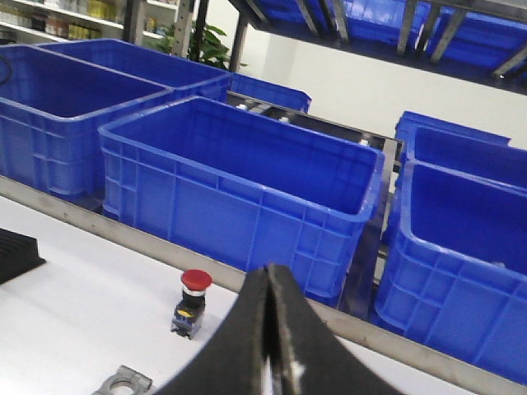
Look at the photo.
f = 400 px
How much is the width of the red button?
a. 11 mm
b. 37 mm
c. 20 mm
b
